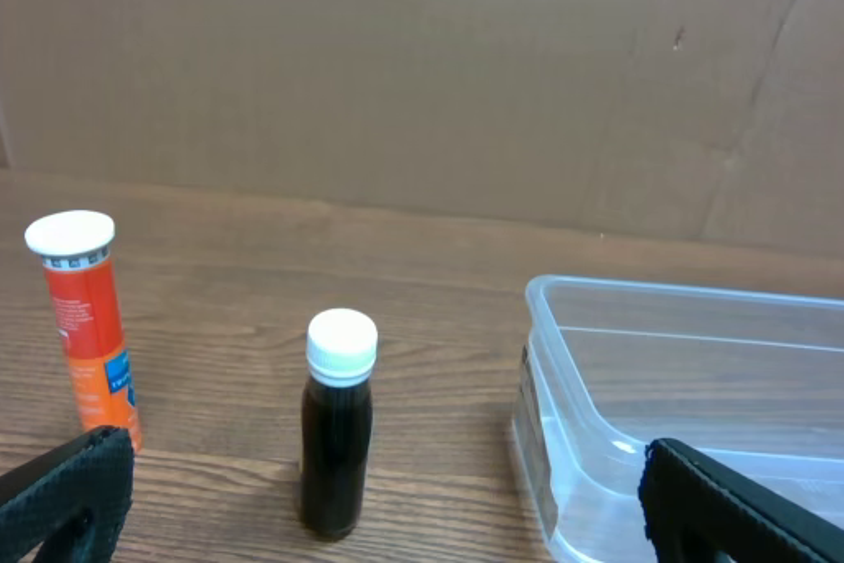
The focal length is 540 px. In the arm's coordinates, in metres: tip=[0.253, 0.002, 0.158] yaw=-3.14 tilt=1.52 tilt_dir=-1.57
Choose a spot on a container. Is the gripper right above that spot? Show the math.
Container: pixel (757, 375)
Going straight down, the gripper lands: below the image
Error right in the image ≈ 0.252 m
Error up in the image ≈ 0.197 m
Image right, in the arm's axes = (cos(yaw), sin(yaw)) = (cos(-3.14), sin(-3.14)) = (-1.000, -0.002)
Image up, in the arm's axes = (-sin(yaw), cos(yaw)) = (0.002, -1.000)
Move = error right · image right + error up · image up = 0.252 · (-1.000, -0.002) + 0.197 · (0.002, -1.000) = (-0.252, -0.198) m
Target = tip + move = (0.253, 0.002) + (-0.252, -0.198) = (0.001, -0.196) m
Length of the move = √((-0.252)² + (-0.198)²) = 0.320 m
Lined up (within 0.02 m)? 0.320 ≥ 0.02, so no
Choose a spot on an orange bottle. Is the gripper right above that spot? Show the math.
Orange bottle: pixel (68, 235)
Going straight down, the gripper lands: below the image
Error right in the image ≈ -0.133 m
Error up in the image ≈ 0.137 m
Image right, in the arm's axes = (cos(yaw), sin(yaw)) = (cos(-3.14), sin(-3.14)) = (-1.000, -0.002)
Image up, in the arm's axes = (-sin(yaw), cos(yaw)) = (0.002, -1.000)
Move = error right · image right + error up · image up = -0.133 · (-1.000, -0.002) + 0.137 · (0.002, -1.000) = (0.133, -0.137) m
Target = tip + move = (0.253, 0.002) + (0.133, -0.137) = (0.386, -0.135) m
Length of the move = √(0.133² + (-0.137)²) = 0.191 m
Lined up (within 0.02 m)? 0.191 ≥ 0.02, so no
